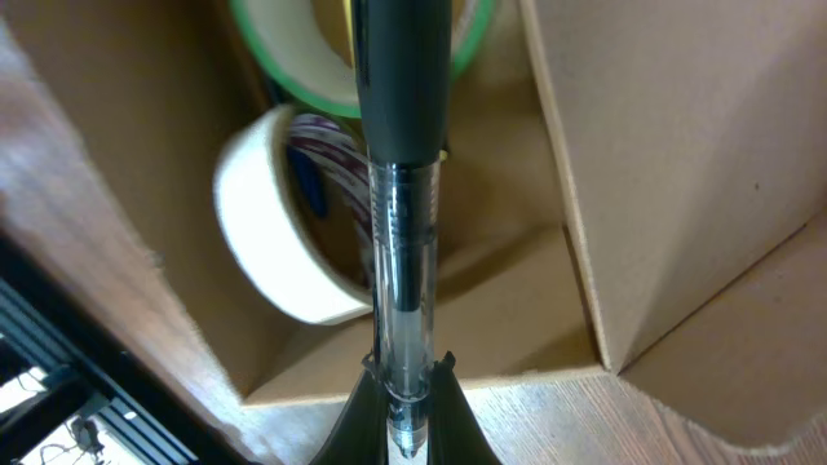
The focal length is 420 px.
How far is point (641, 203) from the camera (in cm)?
11.8
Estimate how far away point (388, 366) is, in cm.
8.1
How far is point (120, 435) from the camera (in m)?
0.345
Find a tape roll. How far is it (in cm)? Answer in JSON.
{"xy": [291, 273], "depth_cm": 13.8}
